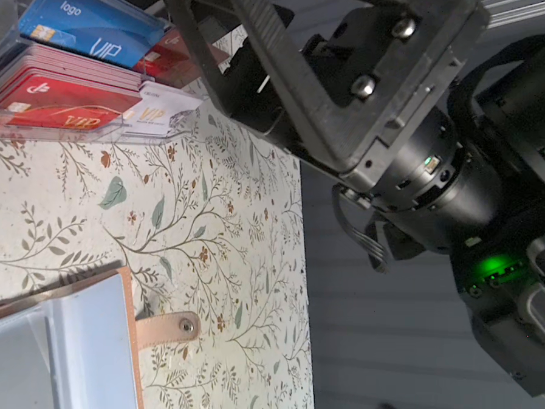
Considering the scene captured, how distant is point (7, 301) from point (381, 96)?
0.20 m

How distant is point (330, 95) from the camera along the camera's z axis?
16.0cm

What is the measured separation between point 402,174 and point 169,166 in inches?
8.29

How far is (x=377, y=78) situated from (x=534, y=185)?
0.13 metres

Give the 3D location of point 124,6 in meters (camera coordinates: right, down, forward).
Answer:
(-0.074, -0.094, 0.194)

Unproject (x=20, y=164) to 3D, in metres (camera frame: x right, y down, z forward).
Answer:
(-0.142, -0.021, 0.205)

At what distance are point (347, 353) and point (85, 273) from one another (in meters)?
0.66

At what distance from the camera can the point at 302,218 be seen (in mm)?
865

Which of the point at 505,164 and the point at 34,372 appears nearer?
the point at 34,372

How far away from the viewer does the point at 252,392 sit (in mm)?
509

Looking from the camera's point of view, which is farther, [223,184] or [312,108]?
[223,184]

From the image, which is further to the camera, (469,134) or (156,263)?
(156,263)

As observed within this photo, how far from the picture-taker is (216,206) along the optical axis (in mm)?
460

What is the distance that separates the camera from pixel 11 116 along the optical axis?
0.577 ft

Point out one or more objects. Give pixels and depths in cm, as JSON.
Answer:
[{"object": "snap strap", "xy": [169, 329], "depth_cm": 30.4}]

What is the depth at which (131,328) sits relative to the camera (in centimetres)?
28.1

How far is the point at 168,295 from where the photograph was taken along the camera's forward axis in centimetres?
34.7

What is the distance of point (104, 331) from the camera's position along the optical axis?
0.813 ft
